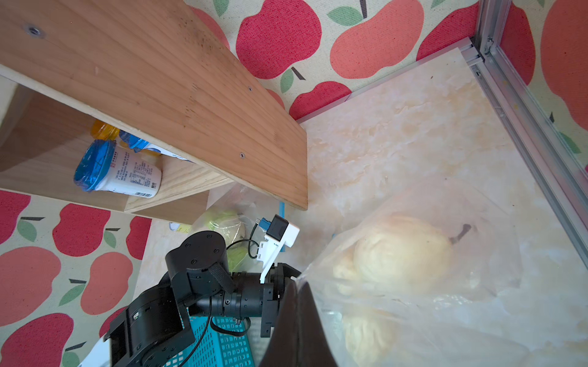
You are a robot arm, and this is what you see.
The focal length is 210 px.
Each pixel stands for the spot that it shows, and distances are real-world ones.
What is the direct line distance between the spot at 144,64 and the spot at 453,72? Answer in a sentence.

My estimate is 510 millimetres.

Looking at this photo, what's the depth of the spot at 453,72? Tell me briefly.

About 401 millimetres from the camera.

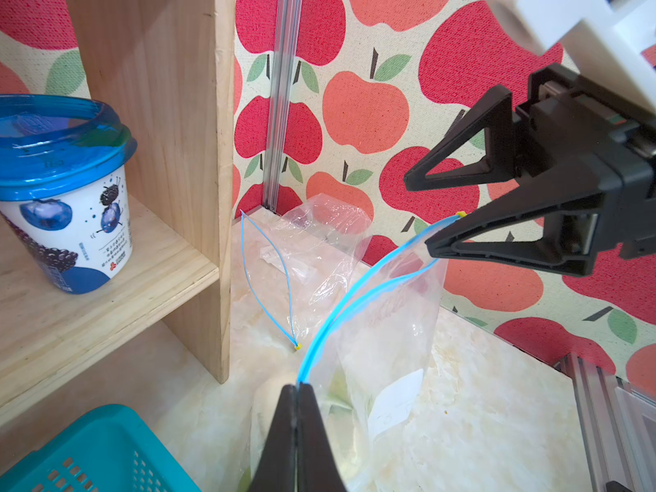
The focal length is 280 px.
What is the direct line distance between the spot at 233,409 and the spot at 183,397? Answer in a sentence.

My estimate is 68 millimetres.

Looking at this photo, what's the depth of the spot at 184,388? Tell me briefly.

About 357 millimetres from the camera.

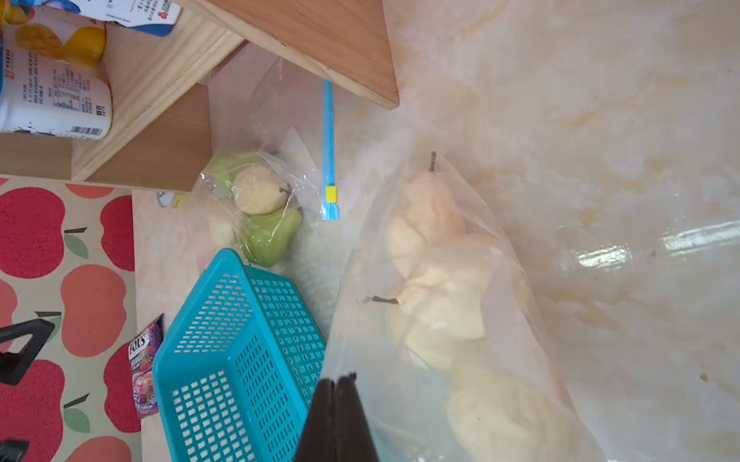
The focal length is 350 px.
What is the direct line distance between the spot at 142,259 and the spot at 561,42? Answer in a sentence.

My estimate is 828 millimetres.

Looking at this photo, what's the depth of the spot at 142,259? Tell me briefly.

About 746 millimetres from the camera.

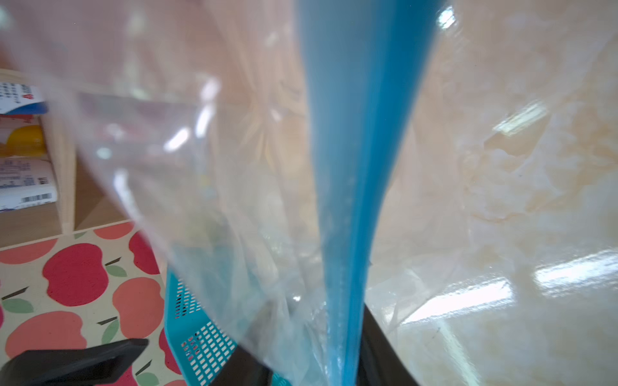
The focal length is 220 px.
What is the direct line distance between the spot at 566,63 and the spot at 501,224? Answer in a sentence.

My estimate is 116 millimetres.

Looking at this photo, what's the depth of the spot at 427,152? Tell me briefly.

About 210 millimetres from the camera.

